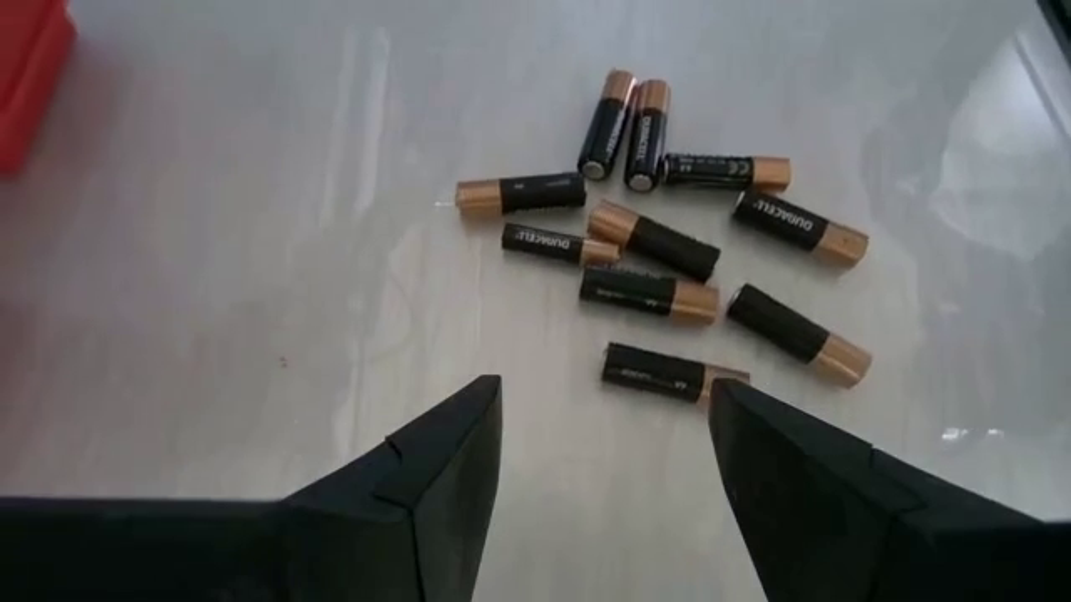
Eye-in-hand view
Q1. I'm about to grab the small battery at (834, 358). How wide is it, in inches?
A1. 0.5 inches.

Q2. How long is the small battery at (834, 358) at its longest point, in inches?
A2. 1.9 inches.

